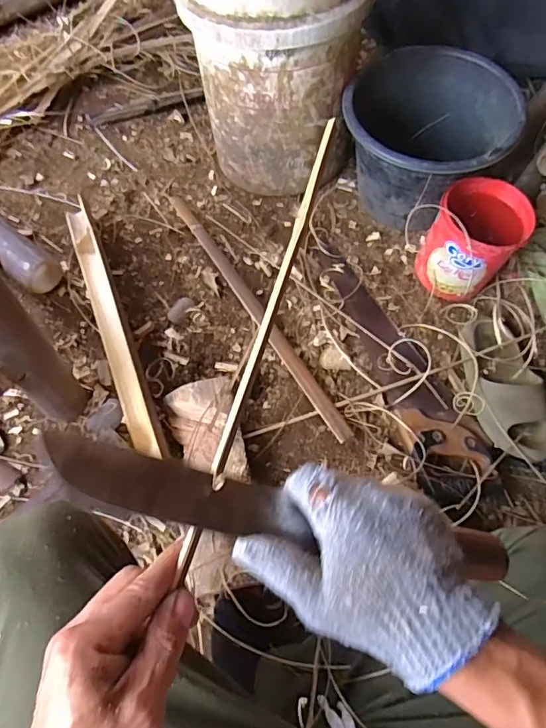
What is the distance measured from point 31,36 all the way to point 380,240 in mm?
840

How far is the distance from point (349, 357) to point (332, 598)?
0.550 m

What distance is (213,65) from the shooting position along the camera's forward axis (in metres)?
0.781

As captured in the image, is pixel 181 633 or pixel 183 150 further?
pixel 183 150

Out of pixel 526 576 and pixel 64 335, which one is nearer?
pixel 526 576

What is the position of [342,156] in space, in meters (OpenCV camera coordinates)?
(0.137, -0.407, 0.964)

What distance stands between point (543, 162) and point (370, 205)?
12.60 inches

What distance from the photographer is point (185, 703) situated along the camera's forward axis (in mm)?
366

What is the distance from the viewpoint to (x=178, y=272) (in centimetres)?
88.3

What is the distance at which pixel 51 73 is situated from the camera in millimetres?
1019

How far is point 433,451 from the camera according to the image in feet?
2.375

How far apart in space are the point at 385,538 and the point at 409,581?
27mm

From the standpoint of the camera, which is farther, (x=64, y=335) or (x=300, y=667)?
(x=64, y=335)

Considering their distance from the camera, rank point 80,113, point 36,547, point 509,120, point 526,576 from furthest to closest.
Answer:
point 80,113, point 509,120, point 526,576, point 36,547

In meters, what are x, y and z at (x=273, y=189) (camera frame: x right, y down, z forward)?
(0.002, -0.334, 0.944)

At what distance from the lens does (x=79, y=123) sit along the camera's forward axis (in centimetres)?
105.8

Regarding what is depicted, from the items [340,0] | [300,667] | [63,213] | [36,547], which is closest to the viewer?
[36,547]

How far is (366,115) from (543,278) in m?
0.432

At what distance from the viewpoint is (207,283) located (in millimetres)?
871

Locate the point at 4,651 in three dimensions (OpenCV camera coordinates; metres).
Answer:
(-0.188, 0.202, 0.346)

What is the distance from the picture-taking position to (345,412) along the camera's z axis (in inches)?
30.05

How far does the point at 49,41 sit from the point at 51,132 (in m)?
0.185

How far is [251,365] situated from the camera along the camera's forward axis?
32.4 cm
